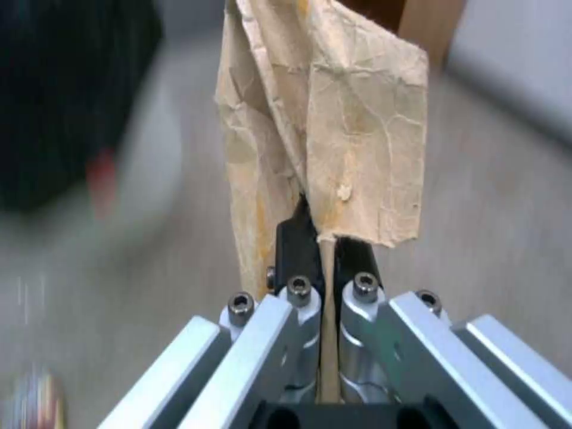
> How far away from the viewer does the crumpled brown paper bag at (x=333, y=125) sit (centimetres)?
11.0 centimetres
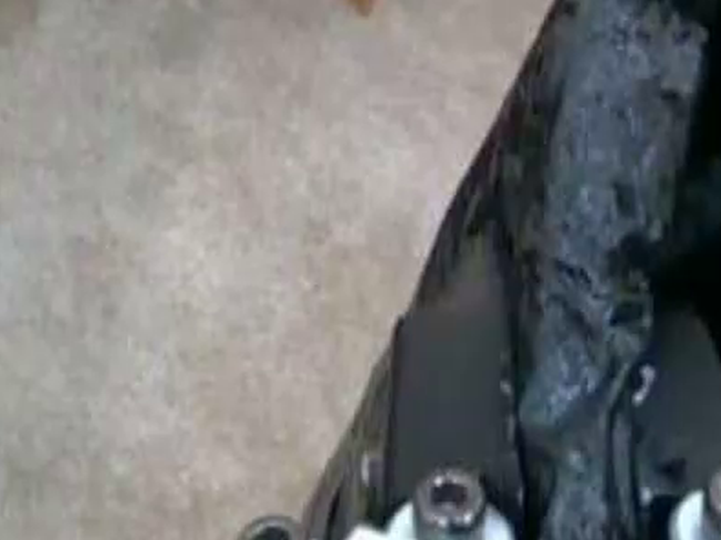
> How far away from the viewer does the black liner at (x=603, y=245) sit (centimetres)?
10.6 centimetres
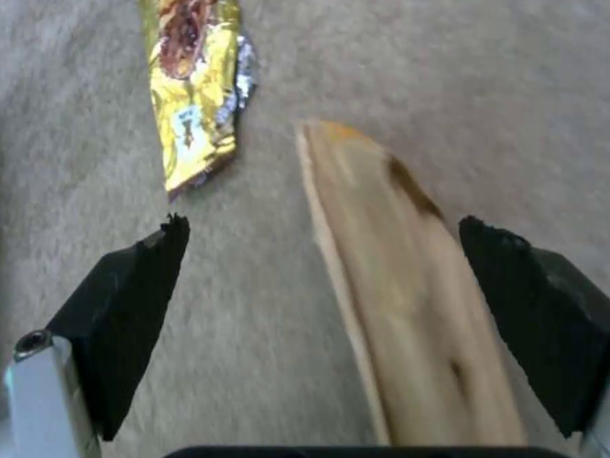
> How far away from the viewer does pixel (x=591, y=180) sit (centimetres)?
15.9 centimetres
